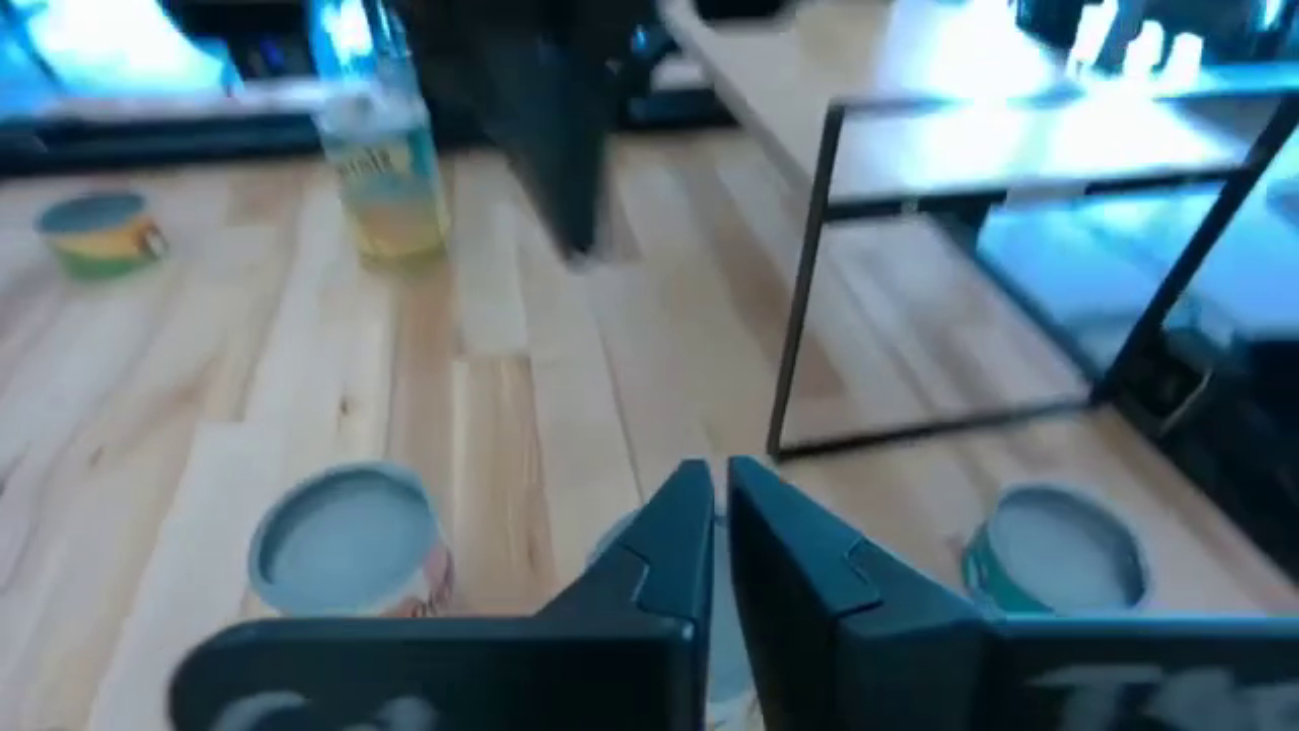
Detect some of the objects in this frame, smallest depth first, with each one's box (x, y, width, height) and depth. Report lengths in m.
- tin can: [248, 463, 205, 154], 0.241 m
- tin can: [962, 483, 187, 132], 0.271 m
- tin can: [317, 89, 132, 181], 0.391 m
- tin can: [37, 191, 131, 89], 0.425 m

